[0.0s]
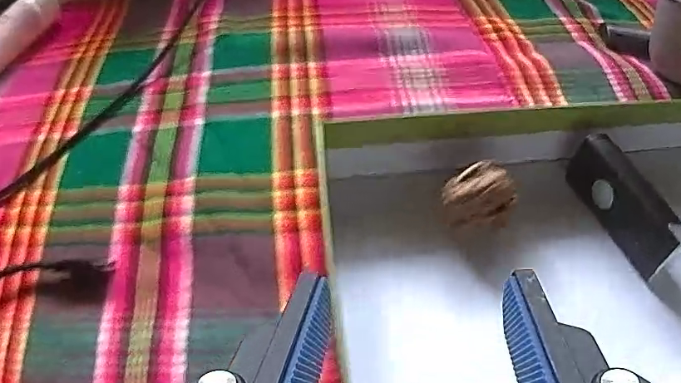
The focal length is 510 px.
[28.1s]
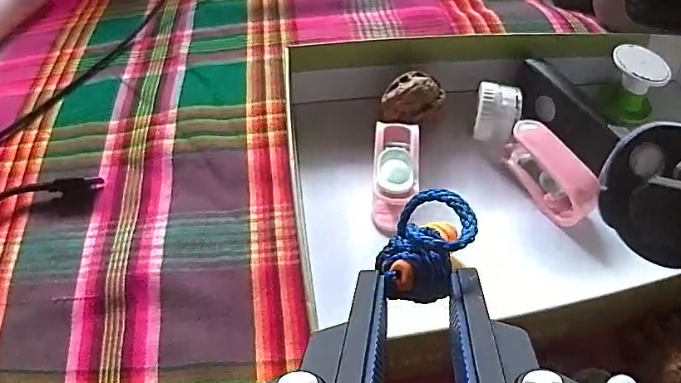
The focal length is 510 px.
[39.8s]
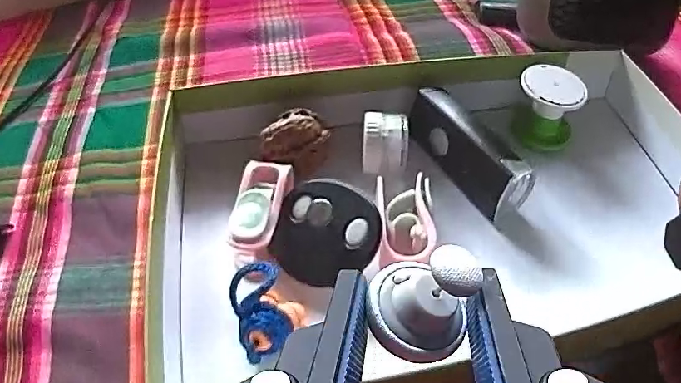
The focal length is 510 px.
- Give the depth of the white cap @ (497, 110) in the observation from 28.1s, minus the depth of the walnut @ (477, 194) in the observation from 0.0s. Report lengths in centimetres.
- 2.9 cm
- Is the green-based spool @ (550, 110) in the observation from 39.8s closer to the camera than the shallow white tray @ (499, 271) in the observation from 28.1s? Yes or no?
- No
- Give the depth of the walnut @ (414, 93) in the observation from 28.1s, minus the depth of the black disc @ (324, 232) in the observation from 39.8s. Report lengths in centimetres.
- 3.6 cm
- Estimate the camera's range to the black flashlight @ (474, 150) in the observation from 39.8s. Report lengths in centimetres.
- Approximately 21.6 cm
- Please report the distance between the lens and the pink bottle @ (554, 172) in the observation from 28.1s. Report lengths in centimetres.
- Approximately 20.1 cm
